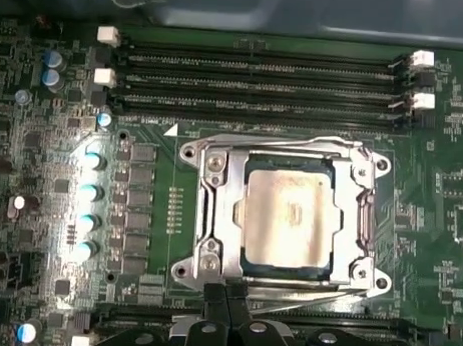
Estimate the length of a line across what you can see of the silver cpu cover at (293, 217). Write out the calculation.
Real span ~ 8.2 cm
Edges: (197, 215), (373, 220)
Span in pixels = sqrt((373 - 197)**2 + (220 - 215)**2) = 176 px
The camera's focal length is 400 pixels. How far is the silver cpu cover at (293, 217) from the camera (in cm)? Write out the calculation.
Distance from the camera = focal length * real span / span in pixels = 400 * 8.2 / 176 = 18.6 cm
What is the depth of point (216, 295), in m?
0.144
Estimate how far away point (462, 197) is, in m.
0.193
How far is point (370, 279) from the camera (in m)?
0.181
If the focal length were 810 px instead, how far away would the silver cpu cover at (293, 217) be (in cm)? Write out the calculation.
Distance from the camera = focal length * real span / span in pixels = 810 * 8.2 / 176 = 37.7 cm
